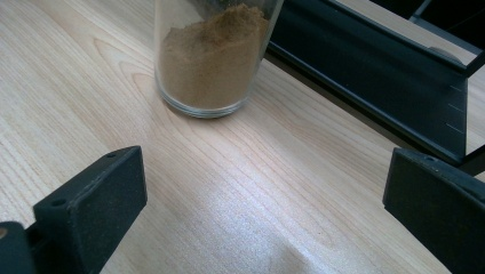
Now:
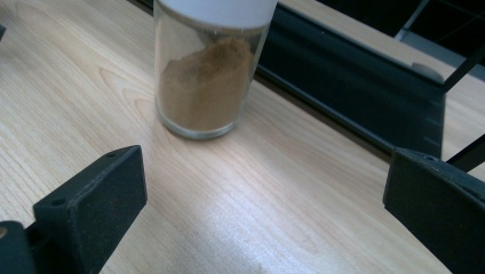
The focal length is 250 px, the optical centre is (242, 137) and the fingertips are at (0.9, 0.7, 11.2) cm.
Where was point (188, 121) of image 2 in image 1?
[191, 96]
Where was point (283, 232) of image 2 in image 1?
[296, 222]
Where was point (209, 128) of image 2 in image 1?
[215, 105]
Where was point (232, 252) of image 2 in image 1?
[240, 244]
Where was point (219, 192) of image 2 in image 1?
[225, 177]
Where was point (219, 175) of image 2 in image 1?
[225, 158]
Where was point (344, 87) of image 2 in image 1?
[360, 69]
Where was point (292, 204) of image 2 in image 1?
[305, 193]
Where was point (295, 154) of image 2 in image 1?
[308, 138]
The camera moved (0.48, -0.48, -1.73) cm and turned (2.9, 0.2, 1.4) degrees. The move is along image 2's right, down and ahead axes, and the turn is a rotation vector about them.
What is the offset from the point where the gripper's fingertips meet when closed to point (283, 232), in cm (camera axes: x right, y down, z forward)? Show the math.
In image 1: (296, 222)
Lens distortion: small
With the camera's turn undone = (296, 222) rotated by (-2.9, -0.2, -1.4) degrees = (298, 235)
Shift in x = 298 - 283 = 15 px
Pixels from centre = 298 - 242 = 56 px
Depth = (focal length * move right - pixels from centre * move ahead) / shift = (250 * 0.48 - 56 * (-1.73)) / 15 = (120 - (-96.88)) / 15 = 216.88 / 15 = 14.5 cm
Right of the camera = (x - centre x) * depth / focal length = (283 - 242) * 14.5 / 250 = 2.4 cm
Down from the camera = (y - centre y) * depth / focal length = (232 - 137) * 14.5 / 250 = 5.5 cm
Offset = (right, down, depth) - fingertips = (2.4, 5.5, 14.5) - (0.9, 0.7, 11.2) = (1.5, 4.8, 3.3) cm
Is that point where the fingertips would close? no
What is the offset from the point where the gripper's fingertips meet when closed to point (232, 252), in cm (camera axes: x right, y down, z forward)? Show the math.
In image 1: (240, 244)
Lens distortion: small
With the camera's turn undone = (240, 244) rotated by (-2.9, -0.2, -1.4) degrees = (242, 259)
Shift in x = 242 - 232 = 10 px
Pixels from centre = 242 - 242 = 0 px
Depth = (focal length * move right - pixels from centre * move ahead) / shift = (250 * 0.48 - 0 * (-1.73)) / 10 = (120 - 0) / 10 = 120 / 10 = 12.0 cm
Right of the camera = (x - centre x) * depth / focal length = (232 - 242) * 12.0 / 250 = -0.5 cm
Down from the camera = (y - centre y) * depth / focal length = (252 - 137) * 12.0 / 250 = 5.5 cm
Offset = (right, down, depth) - fingertips = (-0.5, 5.5, 12.0) - (0.9, 0.7, 11.2) = (-1.4, 4.8, 0.8) cm
Is that point where the fingertips would close? no
